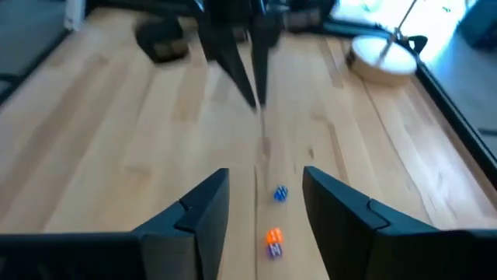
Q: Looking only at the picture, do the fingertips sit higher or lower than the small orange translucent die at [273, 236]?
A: higher
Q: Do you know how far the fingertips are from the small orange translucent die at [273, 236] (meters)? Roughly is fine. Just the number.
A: 0.20
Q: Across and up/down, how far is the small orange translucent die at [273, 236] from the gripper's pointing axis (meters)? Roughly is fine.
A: 0.02 to the right and 0.14 down
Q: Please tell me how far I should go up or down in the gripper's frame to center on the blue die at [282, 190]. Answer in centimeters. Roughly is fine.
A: 11 down
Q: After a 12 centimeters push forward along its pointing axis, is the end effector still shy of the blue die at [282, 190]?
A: yes
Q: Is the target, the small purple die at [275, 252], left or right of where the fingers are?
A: right
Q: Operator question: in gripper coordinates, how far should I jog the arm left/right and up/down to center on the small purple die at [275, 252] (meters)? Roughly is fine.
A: 0.02 to the right and 0.15 down
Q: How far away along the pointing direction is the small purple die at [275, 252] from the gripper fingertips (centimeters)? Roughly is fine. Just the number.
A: 12
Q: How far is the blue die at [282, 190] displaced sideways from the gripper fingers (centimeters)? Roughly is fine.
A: 3 to the right
